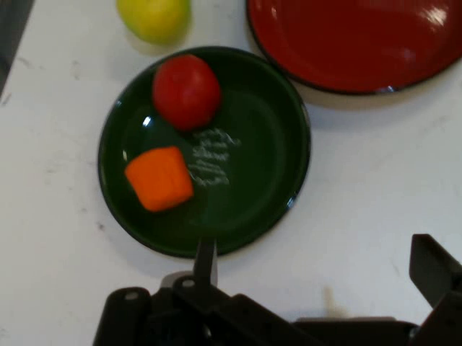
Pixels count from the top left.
gripper opening for the red tomato (m) ... 0.072
Euclidean the yellow-green fruit located at column 157, row 21–the red tomato located at column 186, row 93 (m) ... 0.095
lens-to-yellow-green fruit distance (m) ... 0.463
